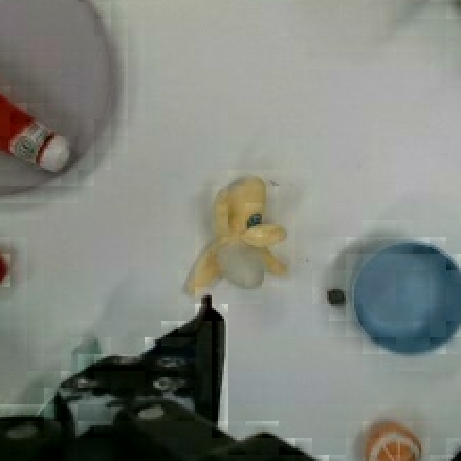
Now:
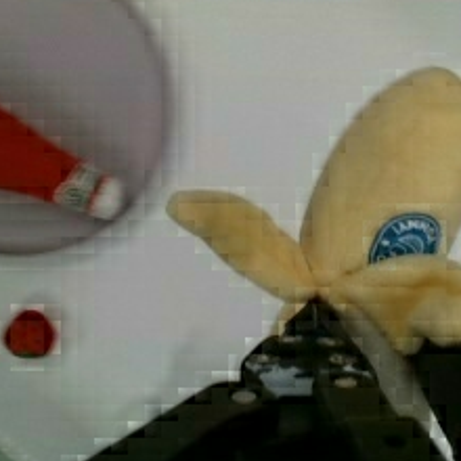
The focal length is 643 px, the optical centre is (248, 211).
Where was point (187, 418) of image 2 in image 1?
on the gripper
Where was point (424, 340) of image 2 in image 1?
moved
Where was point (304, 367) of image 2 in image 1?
on the gripper
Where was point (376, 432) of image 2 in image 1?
on the gripper
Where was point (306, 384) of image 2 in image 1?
on the gripper
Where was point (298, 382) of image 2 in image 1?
on the gripper
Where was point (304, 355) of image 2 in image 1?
on the gripper
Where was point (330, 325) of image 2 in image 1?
on the gripper
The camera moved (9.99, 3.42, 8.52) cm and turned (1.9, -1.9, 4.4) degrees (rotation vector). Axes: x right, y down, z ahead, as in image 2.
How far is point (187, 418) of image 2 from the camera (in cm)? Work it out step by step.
In image 1: it moves with the camera, so can't triangulate
Depth by eye: about 10.1 cm
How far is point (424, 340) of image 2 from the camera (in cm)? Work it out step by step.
In image 1: it moved, so can't triangulate
Depth by eye: about 14.8 cm
